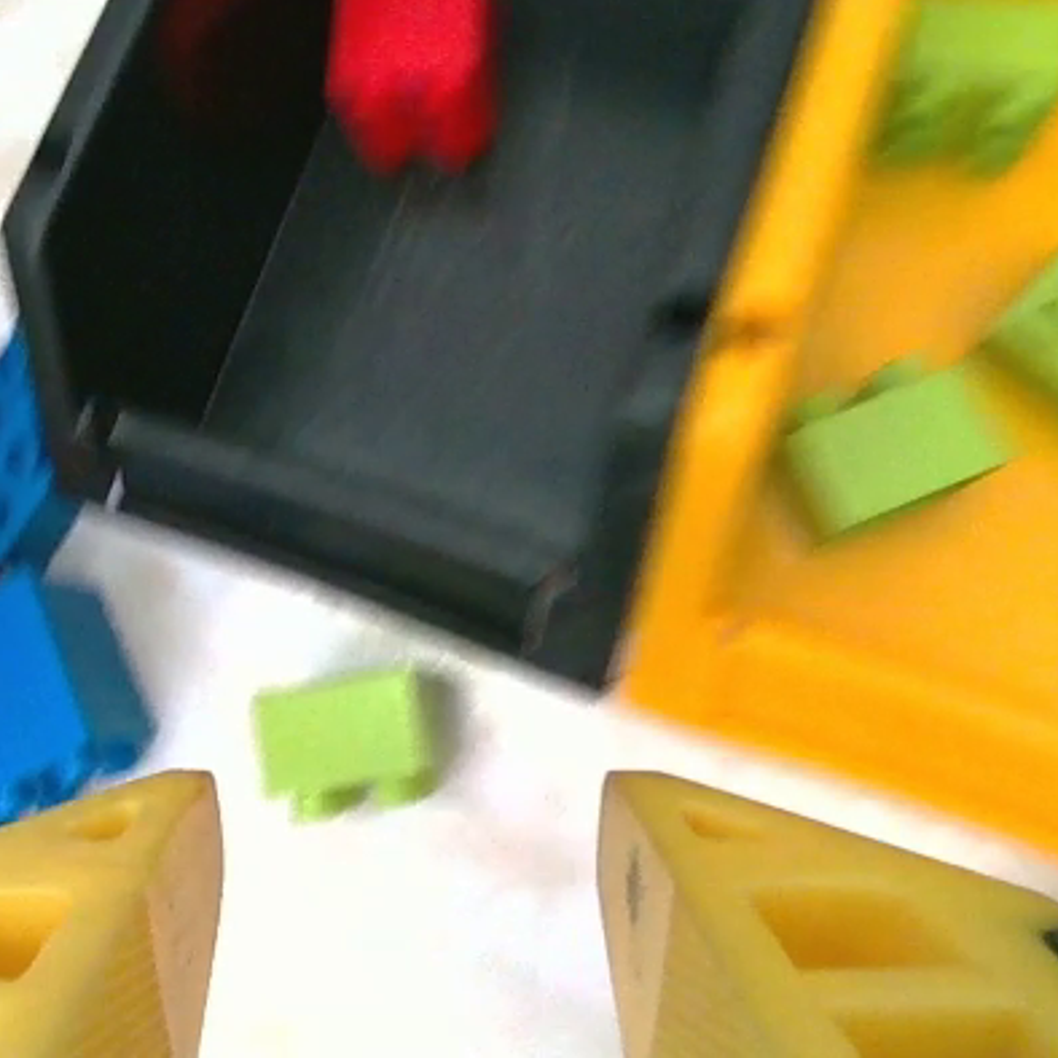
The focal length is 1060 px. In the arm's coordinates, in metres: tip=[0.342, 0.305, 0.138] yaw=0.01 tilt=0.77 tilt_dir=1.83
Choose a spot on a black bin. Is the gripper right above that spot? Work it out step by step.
Black bin: at (401, 388)
Spot straight below the gripper: (553, 774)
Error right in the image ≈ -0.031 m
Error up in the image ≈ 0.084 m
Image right, in the arm's axes = (cos(yaw), sin(yaw)) = (cos(0.01), sin(0.01)) = (1.000, 0.010)
Image up, in the arm's axes = (-sin(yaw), cos(yaw)) = (-0.010, 1.000)
Move = error right × image right + error up × image up = -0.031 × (1.000, 0.010) + 0.084 × (-0.010, 1.000) = (-0.032, 0.084) m
Target = tip + move = (0.342, 0.305) + (-0.032, 0.084) = (0.310, 0.389) m
Length of the move = √((-0.032)² + 0.084²) = 0.090 m
Lined up (within 0.02 m)? 0.090 ≥ 0.02, so no
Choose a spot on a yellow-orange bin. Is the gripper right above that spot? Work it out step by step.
Yellow-orange bin: at (1029, 653)
Spot straight below the gripper: (553, 774)
Error right in the image ≈ 0.092 m
Error up in the image ≈ 0.022 m
Image right, in the arm's axes = (cos(yaw), sin(yaw)) = (cos(0.01), sin(0.01)) = (1.000, 0.010)
Image up, in the arm's axes = (-sin(yaw), cos(yaw)) = (-0.010, 1.000)
Move = error right × image right + error up × image up = 0.092 × (1.000, 0.010) + 0.022 × (-0.010, 1.000) = (0.092, 0.023) m
Target = tip + move = (0.342, 0.305) + (0.092, 0.023) = (0.434, 0.328) m
Length of the move = √(0.092² + 0.023²) = 0.095 m
Lined up (within 0.02 m)? 0.095 ≥ 0.02, so no
